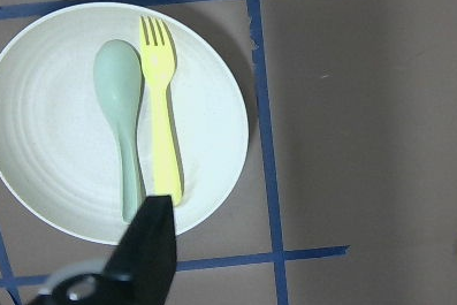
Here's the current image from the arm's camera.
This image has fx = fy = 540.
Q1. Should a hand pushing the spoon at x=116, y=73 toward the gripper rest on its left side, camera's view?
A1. yes

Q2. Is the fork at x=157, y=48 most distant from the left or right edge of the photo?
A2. right

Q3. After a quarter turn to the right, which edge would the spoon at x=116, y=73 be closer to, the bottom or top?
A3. top

